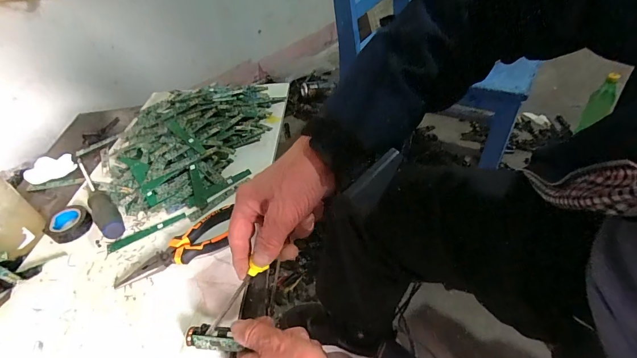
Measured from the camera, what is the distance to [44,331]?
0.350 meters

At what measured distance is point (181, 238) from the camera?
406 mm

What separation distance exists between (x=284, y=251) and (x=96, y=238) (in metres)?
0.280

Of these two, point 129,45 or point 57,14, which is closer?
point 57,14

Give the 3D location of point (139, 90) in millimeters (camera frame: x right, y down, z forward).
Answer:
(-634, -312, 1196)

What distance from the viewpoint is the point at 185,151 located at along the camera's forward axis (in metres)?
0.496

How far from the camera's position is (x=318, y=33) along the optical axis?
4.223 ft

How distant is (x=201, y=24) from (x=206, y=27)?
2.2cm

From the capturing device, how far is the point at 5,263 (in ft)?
1.353

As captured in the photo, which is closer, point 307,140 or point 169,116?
point 307,140

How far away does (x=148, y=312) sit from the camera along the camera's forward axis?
0.360 metres

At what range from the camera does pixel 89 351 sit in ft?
1.092

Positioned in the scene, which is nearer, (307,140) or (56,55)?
(307,140)

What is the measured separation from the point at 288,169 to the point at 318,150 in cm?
3.1

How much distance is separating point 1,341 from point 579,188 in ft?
1.881

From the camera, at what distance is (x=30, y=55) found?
952mm

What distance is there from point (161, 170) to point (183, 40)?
82.8 centimetres

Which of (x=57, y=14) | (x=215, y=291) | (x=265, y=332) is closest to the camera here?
(x=265, y=332)

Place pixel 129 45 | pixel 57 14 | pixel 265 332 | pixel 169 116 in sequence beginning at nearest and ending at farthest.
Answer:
pixel 265 332, pixel 169 116, pixel 57 14, pixel 129 45

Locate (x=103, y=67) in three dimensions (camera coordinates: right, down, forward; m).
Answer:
(-0.682, -0.353, 1.075)

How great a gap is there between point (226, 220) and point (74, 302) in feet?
0.603

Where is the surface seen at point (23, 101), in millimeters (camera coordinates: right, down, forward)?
(-876, -230, 1003)

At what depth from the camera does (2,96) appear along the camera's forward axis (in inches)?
38.36
